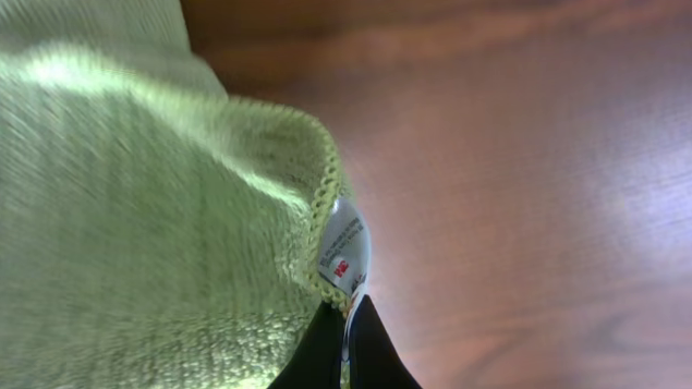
**How far is the cloth at (138, 217) from where the picture was taken? In inches, please. Number only.**
6.4

**depth of point (447, 93)
In inches, please. Number only.**
6.4

**How far is point (635, 342) from where the picture was taken? In inches, please. Number only.**
9.6

**What's the depth to point (481, 193)? In inches, please. Number only.**
7.3

**Estimate how far from the lens point (63, 218) is. In inches, please. Number only.**
6.3

